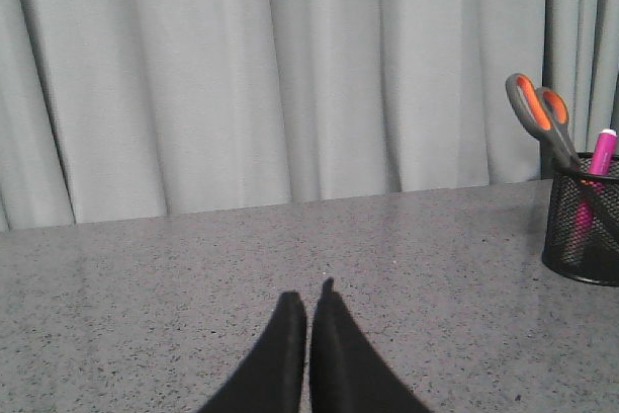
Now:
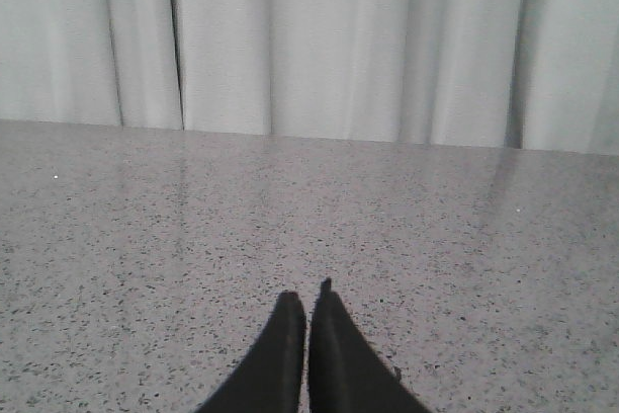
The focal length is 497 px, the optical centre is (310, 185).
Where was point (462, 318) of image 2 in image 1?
hidden
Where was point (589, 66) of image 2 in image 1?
[443, 114]
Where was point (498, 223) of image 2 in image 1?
[377, 279]
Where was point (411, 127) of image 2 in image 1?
[301, 186]
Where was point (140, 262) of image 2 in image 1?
[30, 396]
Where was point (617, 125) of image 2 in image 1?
[477, 160]
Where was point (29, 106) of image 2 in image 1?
out of view
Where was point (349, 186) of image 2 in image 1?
[243, 263]
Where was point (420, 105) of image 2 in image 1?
[306, 166]
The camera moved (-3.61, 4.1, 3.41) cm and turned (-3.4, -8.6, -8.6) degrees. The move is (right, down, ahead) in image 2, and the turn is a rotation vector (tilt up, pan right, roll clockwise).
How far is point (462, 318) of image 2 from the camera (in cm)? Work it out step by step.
Match in image 1: hidden, so can't triangulate
Depth ~ 28.2 cm
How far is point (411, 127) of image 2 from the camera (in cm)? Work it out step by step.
Match in image 1: (301, 186)
Lens distortion: small
Without the rotation = (301, 186) rotated by (3.4, 8.6, 8.6) degrees = (378, 161)
Shift in y = 161 - 127 = 34 px
Pixels from centre = 161 - 185 = -24 px
Depth = (focal length * move down - pixels from centre * move ahead) / shift = (497 * 4.1 - (-24) * 3.41) / 34 = (2037.7 - (-81.84)) / 34 = 2119.54 / 34 = 62.3 cm
